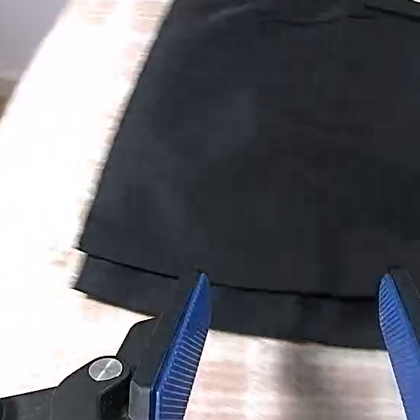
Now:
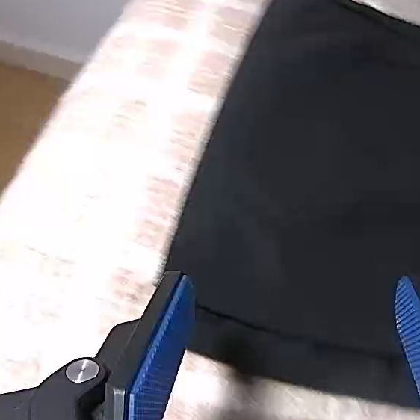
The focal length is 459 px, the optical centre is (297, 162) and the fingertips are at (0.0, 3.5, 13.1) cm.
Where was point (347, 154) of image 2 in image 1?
[254, 111]
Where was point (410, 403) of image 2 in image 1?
[345, 344]
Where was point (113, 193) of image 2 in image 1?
[48, 179]
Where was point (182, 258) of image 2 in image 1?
[99, 224]
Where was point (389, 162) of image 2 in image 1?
[299, 112]
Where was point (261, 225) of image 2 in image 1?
[174, 187]
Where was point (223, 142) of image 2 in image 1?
[136, 118]
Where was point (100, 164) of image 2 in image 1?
[33, 155]
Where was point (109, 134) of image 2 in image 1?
[42, 130]
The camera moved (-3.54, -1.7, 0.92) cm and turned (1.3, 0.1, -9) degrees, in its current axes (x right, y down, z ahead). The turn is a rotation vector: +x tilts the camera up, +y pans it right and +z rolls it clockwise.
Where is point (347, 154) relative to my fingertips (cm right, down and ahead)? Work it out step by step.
In image 1: (254, 111)
Lens distortion: small
With the camera's turn undone = (254, 111) rotated by (-1.3, -0.1, 9) degrees = (261, 115)
Disparity in x = 261 - 347 = -86 px
Pixels from centre = 261 - 297 = -36 px
Depth = (focal length × move right - pixels from centre × move ahead) / disparity = (459 × (-3.54) - (-36) × 0.92) / (-86) = (-1624.86 - (-33.12)) / (-86) = -1591.74 / (-86) = 18.5 cm
Right of the camera = (x - centre x) × depth / focal length = (347 - 297) × 18.5 / 459 = 2.0 cm
Down from the camera = (y - centre y) × depth / focal length = (154 - 162) × 18.5 / 459 = -0.3 cm
Offset = (right, down, depth) - fingertips = (2.0, -0.3, 18.5) - (0.0, 3.5, 13.1) = (2.0, -3.8, 5.4) cm
If I closed now, would that point be between the fingertips? no
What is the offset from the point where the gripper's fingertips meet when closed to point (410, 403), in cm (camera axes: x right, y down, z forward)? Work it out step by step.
In image 1: (345, 344)
Lens distortion: too large to triangulate
Depth by eye ≈ 13.6 cm
Right of the camera ≈ 3.8 cm
Down from the camera ≈ 8.1 cm
Offset = (right, down, depth) - fingertips = (3.8, 8.1, 13.6) - (0.0, 3.5, 13.1) = (3.8, 4.6, 0.5) cm
If I closed now, would that point be between the fingertips? no
